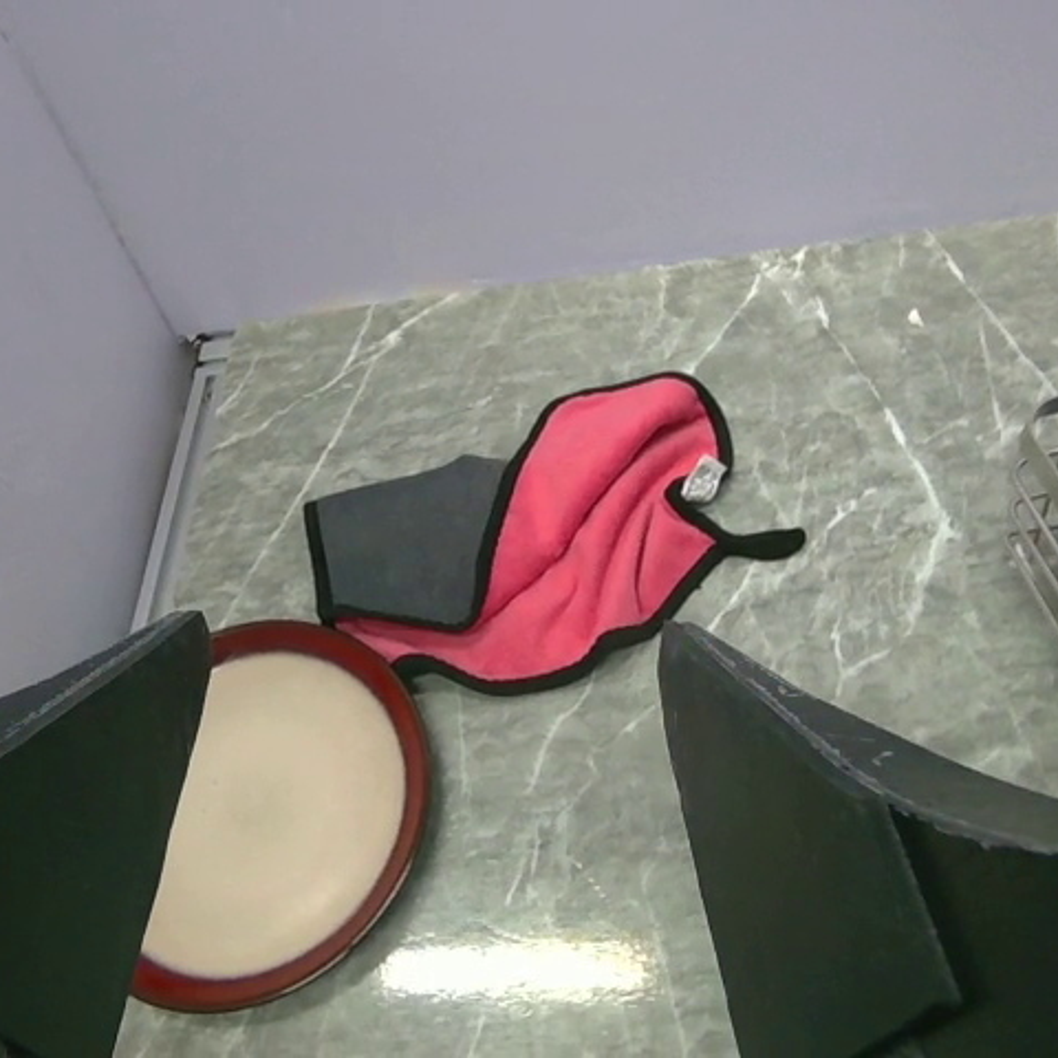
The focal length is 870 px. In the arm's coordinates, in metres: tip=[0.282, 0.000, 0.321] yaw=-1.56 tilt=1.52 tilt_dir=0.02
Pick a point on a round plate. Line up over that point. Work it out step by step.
Round plate: at (157, 986)
Where the gripper would land: (561, 970)
Error right in the picture ≈ -0.190 m
Error up in the picture ≈ -0.008 m
Picture right, in the arm's axes = (cos(yaw), sin(yaw)) = (cos(-1.56), sin(-1.56)) = (0.011, -1.000)
Picture up, in the arm's axes = (-sin(yaw), cos(yaw)) = (1.000, 0.011)
Move = error right × picture right + error up × picture up = -0.190 × (0.011, -1.000) + (-0.008) × (1.000, 0.011) = (-0.010, 0.190) m
New position = tip + move = (0.282, 0.000) + (-0.010, 0.190) = (0.272, 0.190) m
Distance to move = √((-0.010)² + 0.190²) = 0.190 m
Lined up already (within 0.02 m)? 0.190 ≥ 0.02, so no
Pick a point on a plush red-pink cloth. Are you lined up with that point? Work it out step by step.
Plush red-pink cloth: at (598, 552)
Where the gripper would land: (561, 970)
Error right in the picture ≈ 0.032 m
Error up in the picture ≈ 0.219 m
Picture right, in the arm's axes = (cos(yaw), sin(yaw)) = (cos(-1.56), sin(-1.56)) = (0.011, -1.000)
Picture up, in the arm's axes = (-sin(yaw), cos(yaw)) = (1.000, 0.011)
Move = error right × picture right + error up × picture up = 0.032 × (0.011, -1.000) + 0.219 × (1.000, 0.011) = (0.219, -0.030) m
New position = tip + move = (0.282, 0.000) + (0.219, -0.030) = (0.501, -0.030) m
Distance to move = √(0.219² + (-0.030)²) = 0.221 m
Lined up (within 0.02 m)? 0.221 ≥ 0.02, so no
